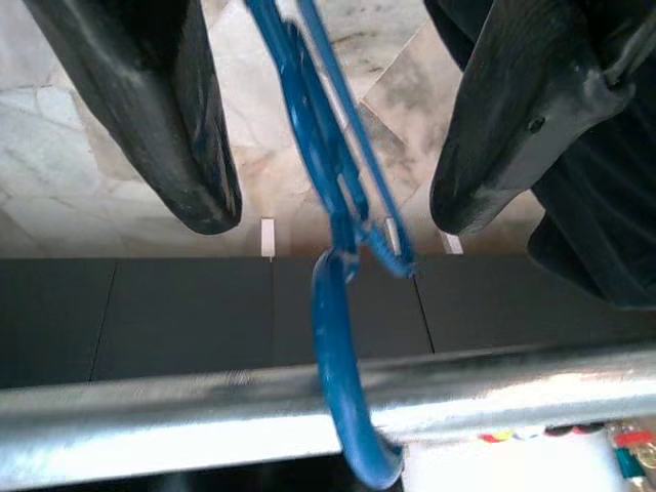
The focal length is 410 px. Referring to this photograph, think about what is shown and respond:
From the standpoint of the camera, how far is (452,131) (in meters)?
0.09

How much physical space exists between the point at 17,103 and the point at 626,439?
1.77 m

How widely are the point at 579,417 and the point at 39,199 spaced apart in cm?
134.2

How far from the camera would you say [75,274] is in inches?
37.70

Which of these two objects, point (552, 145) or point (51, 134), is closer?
point (552, 145)

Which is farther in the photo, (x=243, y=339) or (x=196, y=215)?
(x=243, y=339)

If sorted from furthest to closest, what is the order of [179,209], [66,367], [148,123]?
[66,367]
[179,209]
[148,123]

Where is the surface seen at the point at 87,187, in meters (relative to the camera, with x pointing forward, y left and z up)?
(1.097, 0.649, 0.170)

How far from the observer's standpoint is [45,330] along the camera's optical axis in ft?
2.86

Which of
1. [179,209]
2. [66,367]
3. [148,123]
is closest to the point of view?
[148,123]

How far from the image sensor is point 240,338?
2.978 feet

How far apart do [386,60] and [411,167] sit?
1.157 feet

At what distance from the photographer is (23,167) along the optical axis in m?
1.02

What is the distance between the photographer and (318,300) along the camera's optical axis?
0.08m

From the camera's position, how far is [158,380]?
8.6 cm

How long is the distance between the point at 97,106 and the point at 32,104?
1069mm

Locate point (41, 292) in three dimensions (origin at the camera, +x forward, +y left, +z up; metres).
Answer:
(0.919, 0.649, -0.097)

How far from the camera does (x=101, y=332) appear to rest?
885 mm

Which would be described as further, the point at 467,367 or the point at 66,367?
the point at 66,367

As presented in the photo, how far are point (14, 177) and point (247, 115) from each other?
0.63 meters

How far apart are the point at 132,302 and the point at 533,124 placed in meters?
1.00

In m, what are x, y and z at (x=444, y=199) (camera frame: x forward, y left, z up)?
(0.096, -0.027, 0.012)

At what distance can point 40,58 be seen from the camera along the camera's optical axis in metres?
0.82
